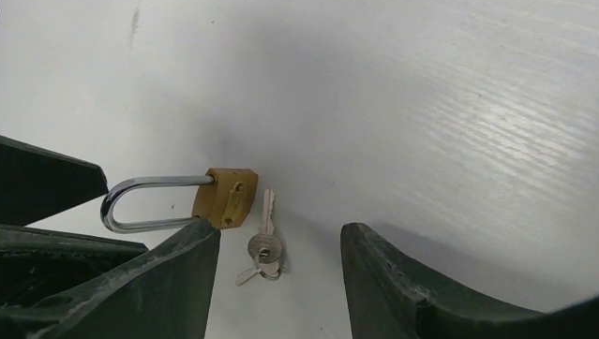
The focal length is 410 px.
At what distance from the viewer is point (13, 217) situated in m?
0.161

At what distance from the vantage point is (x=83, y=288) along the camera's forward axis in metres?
0.080

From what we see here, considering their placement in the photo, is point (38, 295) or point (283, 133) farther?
point (283, 133)

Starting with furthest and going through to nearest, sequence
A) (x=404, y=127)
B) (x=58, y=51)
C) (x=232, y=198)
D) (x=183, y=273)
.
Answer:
1. (x=58, y=51)
2. (x=232, y=198)
3. (x=404, y=127)
4. (x=183, y=273)

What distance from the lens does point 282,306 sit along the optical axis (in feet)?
0.609

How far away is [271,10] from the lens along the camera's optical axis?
192 mm

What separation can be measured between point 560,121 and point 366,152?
0.212 feet

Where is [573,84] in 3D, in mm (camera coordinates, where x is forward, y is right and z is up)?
(122, 81, 25)

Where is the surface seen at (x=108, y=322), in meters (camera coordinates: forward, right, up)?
(0.061, -0.030, -0.024)

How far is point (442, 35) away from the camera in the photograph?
0.145 metres

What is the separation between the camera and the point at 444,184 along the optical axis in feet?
0.471

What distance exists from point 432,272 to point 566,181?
0.059m

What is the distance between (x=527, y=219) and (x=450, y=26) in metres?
0.070

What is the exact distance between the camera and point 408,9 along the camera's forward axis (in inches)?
5.99

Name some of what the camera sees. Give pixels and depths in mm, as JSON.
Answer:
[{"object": "long steel shackle", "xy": [144, 205], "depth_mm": 252}, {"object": "brass padlock", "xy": [225, 195], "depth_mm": 181}]

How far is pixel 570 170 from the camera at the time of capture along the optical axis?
122mm

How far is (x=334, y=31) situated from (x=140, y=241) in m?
0.177

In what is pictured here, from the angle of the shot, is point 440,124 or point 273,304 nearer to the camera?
point 440,124
